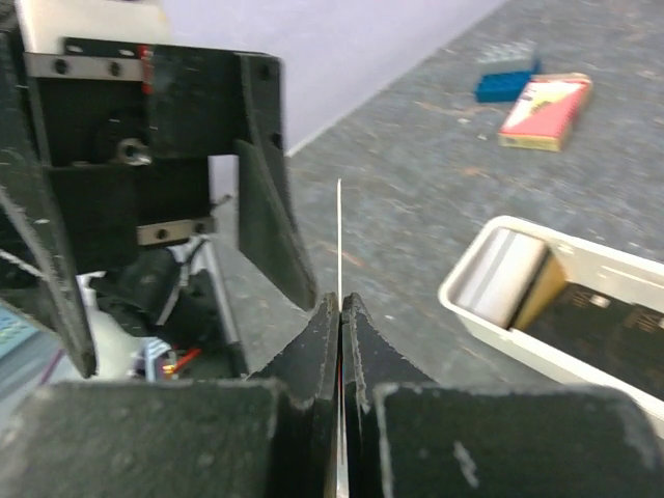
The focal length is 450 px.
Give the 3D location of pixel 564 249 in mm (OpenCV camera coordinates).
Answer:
(183, 0, 345)

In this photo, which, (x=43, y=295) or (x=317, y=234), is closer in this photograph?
(x=43, y=295)

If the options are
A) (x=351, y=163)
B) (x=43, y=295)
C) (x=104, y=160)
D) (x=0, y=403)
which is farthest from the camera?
(x=0, y=403)

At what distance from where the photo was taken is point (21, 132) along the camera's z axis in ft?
0.521

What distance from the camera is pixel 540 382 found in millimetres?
345

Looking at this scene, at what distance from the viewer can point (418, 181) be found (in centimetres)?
54.6

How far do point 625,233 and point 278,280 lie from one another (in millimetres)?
335

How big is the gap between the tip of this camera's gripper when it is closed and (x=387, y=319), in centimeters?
30.9

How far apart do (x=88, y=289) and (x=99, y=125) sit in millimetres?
311

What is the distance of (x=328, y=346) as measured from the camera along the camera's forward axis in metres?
0.097

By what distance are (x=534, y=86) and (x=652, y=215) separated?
216mm

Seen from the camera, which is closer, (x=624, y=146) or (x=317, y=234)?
(x=624, y=146)

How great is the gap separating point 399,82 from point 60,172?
604 mm

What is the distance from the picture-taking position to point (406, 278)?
0.468 metres

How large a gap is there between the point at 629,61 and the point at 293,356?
59.1 cm

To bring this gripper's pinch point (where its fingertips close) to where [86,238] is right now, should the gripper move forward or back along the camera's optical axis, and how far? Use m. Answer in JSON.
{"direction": "forward", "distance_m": 0.053}

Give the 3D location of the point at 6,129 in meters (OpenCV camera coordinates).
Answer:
(-0.112, -0.041, 0.157)

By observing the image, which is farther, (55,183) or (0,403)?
(0,403)

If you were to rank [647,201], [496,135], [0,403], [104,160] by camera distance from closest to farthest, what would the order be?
[104,160] → [647,201] → [496,135] → [0,403]

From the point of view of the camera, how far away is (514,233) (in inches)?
14.63

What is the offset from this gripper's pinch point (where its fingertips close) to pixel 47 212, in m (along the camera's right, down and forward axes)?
(-0.100, -0.030, 0.005)

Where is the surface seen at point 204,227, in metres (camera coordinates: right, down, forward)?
(-0.068, -0.011, 0.243)

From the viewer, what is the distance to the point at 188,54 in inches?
7.87

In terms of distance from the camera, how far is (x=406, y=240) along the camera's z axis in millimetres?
500

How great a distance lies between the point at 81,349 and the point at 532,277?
313mm

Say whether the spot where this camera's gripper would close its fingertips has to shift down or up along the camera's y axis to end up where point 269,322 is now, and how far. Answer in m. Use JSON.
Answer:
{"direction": "down", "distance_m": 0.067}

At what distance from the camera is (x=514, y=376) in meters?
0.358
